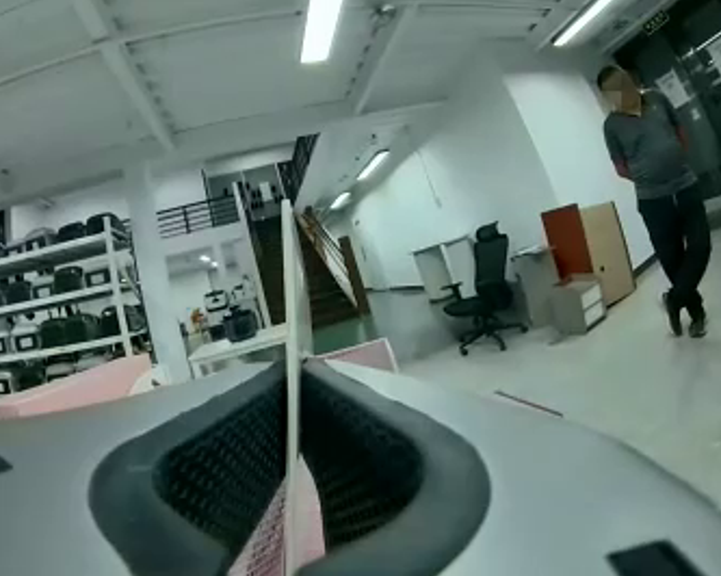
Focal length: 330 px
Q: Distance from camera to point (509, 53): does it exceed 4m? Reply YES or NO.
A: NO.
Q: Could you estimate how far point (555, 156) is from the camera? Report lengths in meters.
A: 2.82m.
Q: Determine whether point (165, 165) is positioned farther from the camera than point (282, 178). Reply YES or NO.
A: NO.
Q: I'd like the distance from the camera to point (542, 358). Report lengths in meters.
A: 2.47m.
